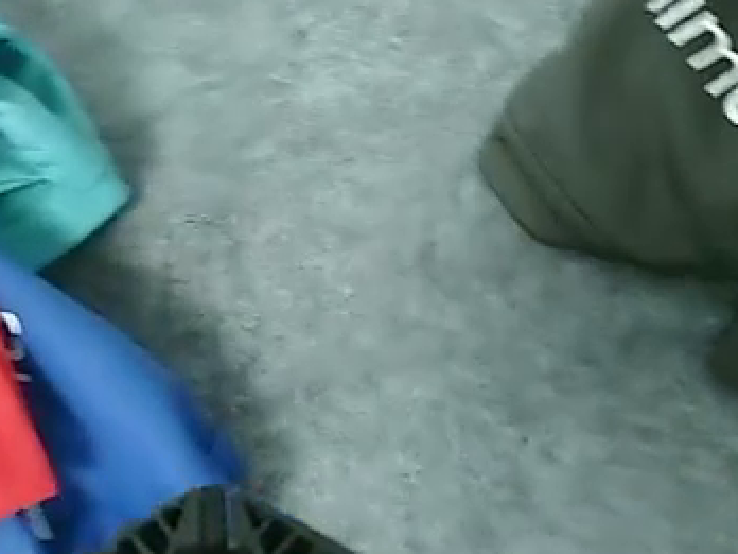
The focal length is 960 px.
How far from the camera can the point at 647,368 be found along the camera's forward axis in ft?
0.928

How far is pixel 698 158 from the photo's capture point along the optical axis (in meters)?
0.268

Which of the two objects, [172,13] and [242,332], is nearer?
[242,332]

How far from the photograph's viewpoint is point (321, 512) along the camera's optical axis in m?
0.280

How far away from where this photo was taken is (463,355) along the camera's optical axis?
0.289 m

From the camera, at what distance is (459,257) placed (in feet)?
0.972

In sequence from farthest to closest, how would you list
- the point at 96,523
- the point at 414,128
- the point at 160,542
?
1. the point at 414,128
2. the point at 96,523
3. the point at 160,542

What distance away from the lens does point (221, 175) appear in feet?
1.016

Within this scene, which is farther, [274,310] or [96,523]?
[274,310]

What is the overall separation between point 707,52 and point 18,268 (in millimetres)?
196

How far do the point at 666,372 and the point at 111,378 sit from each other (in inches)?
6.19

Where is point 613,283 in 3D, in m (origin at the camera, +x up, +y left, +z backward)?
(-0.002, -0.072, -0.290)

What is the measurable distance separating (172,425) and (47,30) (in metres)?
0.161

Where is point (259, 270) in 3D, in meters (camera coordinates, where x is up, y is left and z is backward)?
(0.002, 0.035, -0.301)

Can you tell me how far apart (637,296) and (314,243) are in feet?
0.319

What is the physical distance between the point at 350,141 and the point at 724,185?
0.361 feet

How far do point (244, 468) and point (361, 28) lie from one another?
0.480 feet

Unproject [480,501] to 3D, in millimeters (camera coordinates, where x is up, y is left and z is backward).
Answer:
(-65, -32, -277)

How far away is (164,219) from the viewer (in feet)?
1.010

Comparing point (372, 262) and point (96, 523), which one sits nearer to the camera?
point (96, 523)

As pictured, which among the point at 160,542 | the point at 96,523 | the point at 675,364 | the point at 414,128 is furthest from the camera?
the point at 414,128

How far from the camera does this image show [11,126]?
261 mm

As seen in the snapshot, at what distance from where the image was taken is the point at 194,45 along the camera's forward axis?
1.059ft
